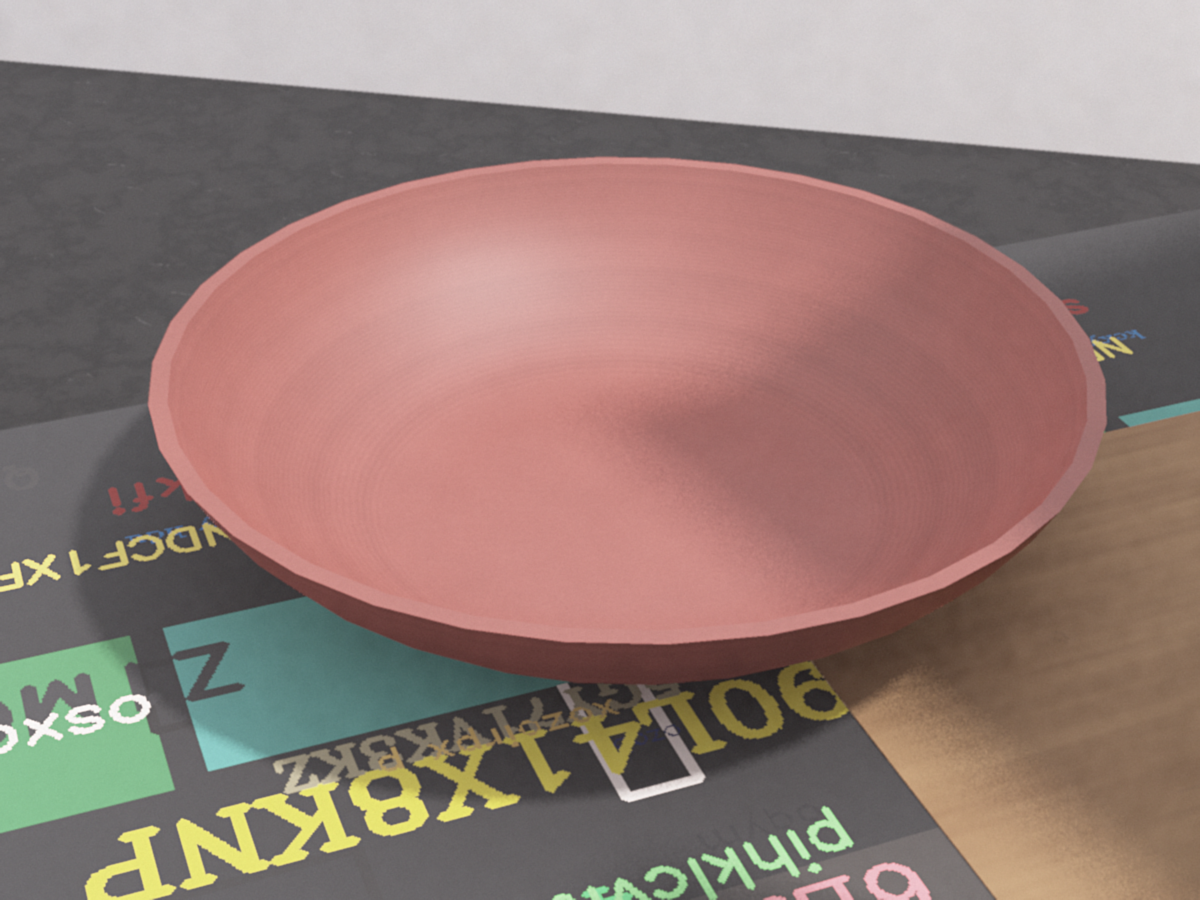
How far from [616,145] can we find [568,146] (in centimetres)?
6.5

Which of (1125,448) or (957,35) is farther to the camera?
(957,35)

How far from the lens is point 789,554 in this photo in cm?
32.5

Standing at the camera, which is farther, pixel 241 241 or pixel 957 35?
pixel 957 35

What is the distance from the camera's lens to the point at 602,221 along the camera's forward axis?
0.387 meters

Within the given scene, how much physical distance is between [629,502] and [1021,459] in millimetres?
68

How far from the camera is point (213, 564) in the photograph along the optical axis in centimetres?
32.9

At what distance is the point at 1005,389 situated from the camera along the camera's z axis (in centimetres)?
33.8

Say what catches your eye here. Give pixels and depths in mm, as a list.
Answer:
- bowl [627,415]: 362 mm

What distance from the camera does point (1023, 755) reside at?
288mm

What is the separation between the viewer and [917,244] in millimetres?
365

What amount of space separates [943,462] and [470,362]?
0.095 meters

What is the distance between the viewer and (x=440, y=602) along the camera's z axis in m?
0.312

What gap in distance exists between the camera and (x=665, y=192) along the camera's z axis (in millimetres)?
387

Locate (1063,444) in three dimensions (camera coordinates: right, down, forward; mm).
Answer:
(75, -1, 309)

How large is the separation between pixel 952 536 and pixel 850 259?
0.260 feet

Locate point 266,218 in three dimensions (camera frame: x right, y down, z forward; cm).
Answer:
(-41.9, -29.1, 239.9)
